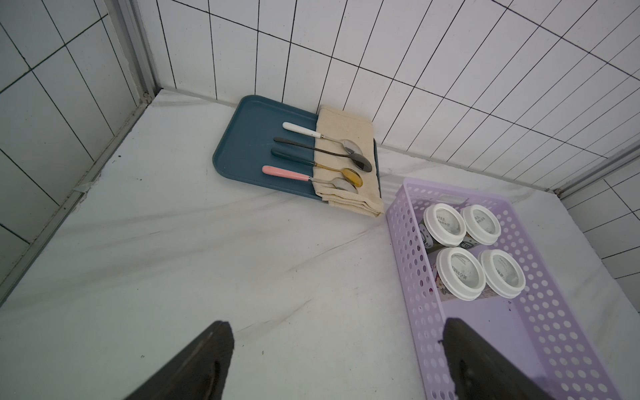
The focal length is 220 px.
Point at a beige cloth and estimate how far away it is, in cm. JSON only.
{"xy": [341, 125], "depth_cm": 50.5}
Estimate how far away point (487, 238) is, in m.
0.371
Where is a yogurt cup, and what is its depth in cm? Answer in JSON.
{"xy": [483, 227], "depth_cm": 39.8}
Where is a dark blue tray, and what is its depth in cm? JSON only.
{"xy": [243, 152], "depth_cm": 41.0}
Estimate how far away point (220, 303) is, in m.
0.275
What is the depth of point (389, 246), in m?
0.405
